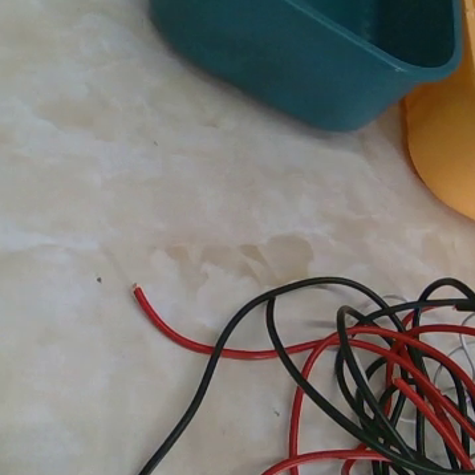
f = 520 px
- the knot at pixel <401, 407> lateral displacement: Right by 7.9 centimetres.
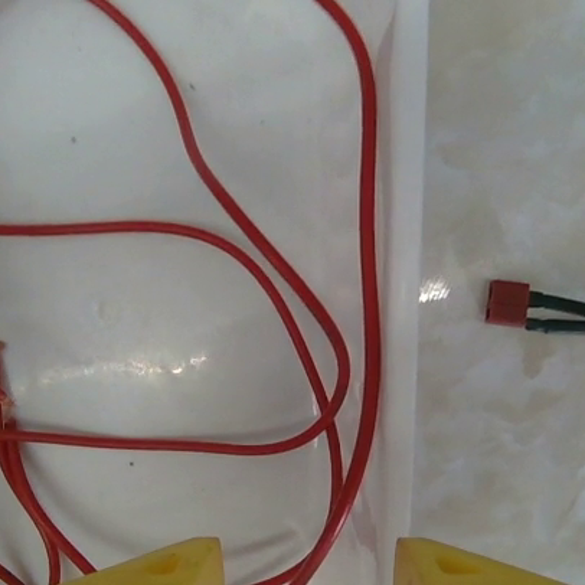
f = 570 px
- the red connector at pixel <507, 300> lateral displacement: Right by 6.0 centimetres.
